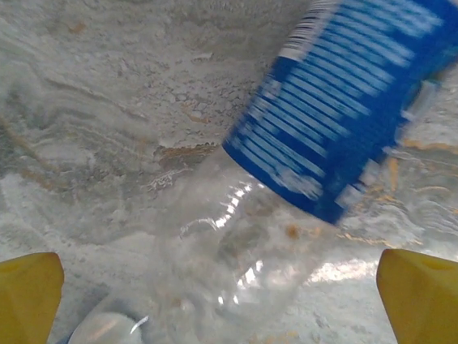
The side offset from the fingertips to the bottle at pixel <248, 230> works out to 0.6 inches to the right.
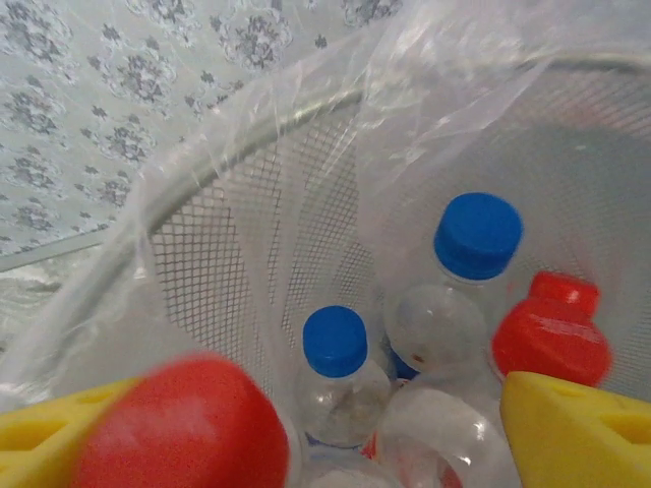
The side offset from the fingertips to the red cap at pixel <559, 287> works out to 4.4 inches to the right.
